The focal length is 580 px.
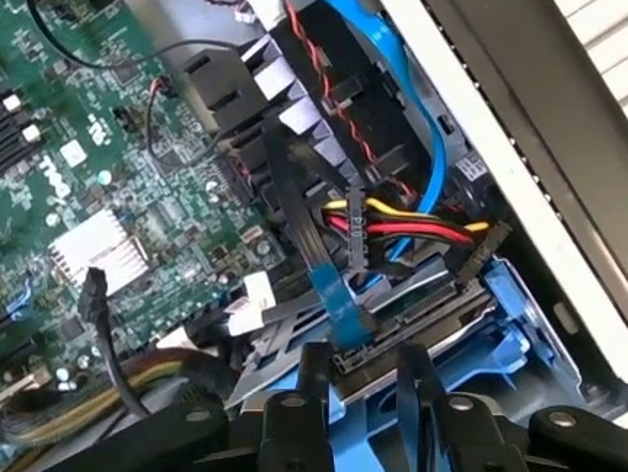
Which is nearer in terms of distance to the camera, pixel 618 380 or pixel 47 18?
pixel 618 380

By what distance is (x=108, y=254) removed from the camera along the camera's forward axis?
0.341m

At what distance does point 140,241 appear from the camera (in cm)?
34.7

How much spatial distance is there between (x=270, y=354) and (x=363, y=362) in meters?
0.057

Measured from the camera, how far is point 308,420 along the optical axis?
10.1 cm

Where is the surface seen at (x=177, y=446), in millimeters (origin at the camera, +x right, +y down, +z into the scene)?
(-22, 34, 95)

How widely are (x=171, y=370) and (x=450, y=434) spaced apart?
0.671 feet

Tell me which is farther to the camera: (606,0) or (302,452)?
(606,0)

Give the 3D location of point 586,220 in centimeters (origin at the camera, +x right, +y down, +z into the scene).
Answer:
(8.6, -0.5, 17.9)

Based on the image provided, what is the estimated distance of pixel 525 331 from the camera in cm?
22.3

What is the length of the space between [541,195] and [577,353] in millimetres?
64

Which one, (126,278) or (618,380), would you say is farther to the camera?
(126,278)

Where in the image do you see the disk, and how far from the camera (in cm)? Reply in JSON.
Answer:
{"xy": [501, 331], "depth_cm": 22.8}

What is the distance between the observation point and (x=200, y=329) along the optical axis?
0.982 ft

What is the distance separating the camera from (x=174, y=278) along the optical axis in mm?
349

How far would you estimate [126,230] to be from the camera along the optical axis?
347 millimetres

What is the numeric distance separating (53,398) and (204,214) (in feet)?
0.415

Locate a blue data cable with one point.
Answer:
(388, 53)

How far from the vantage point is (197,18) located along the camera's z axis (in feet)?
1.113
